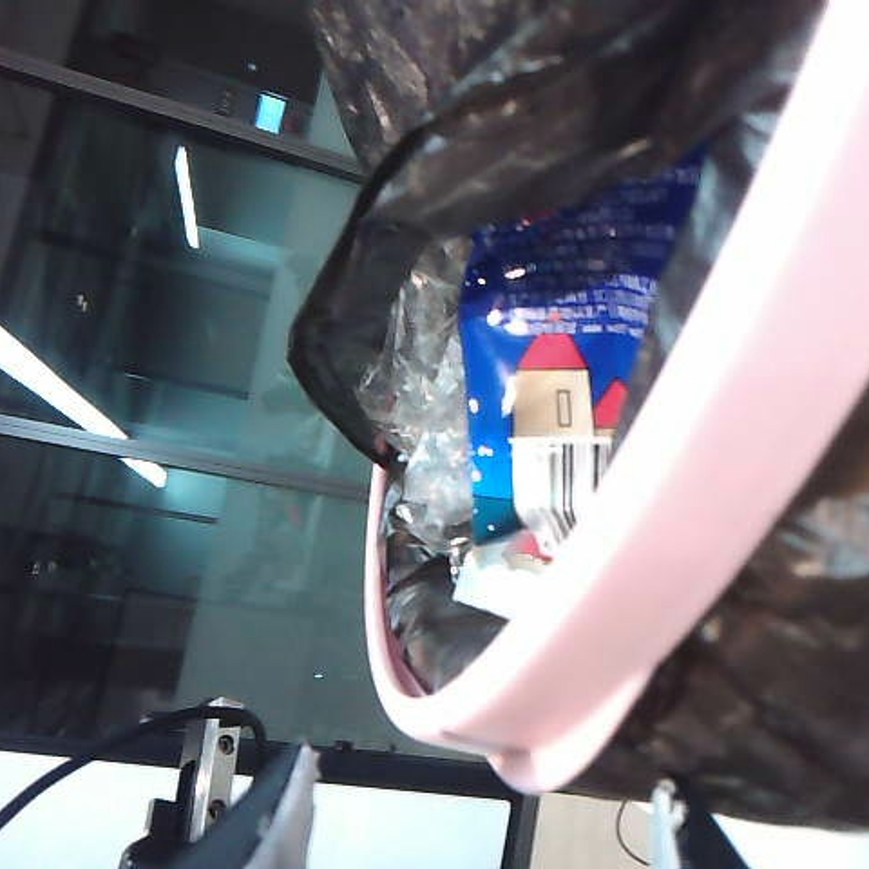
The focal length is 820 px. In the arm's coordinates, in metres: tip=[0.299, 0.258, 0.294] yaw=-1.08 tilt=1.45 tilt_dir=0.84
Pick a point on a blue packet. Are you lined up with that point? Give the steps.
Blue packet: pixel (558, 288)
Spot straight below the gripper: (509, 756)
Error right in the image ≈ 0.000 m
Error up in the image ≈ 0.079 m
Image right, in the arm's axes = (cos(yaw), sin(yaw)) = (cos(-1.08), sin(-1.08)) = (0.471, -0.882)
Image up, in the arm's axes = (-sin(yaw), cos(yaw)) = (0.882, 0.471)
Move = error right × image right + error up × image up = 0.000 × (0.471, -0.882) + 0.079 × (0.882, 0.471) = (0.070, 0.037) m
New position = tip + move = (0.299, 0.258) + (0.070, 0.037) = (0.369, 0.295) m
Length of the move = √(0.070² + 0.037²) = 0.079 m
Lined up (within 0.02 m)? 0.079 ≥ 0.02, so no
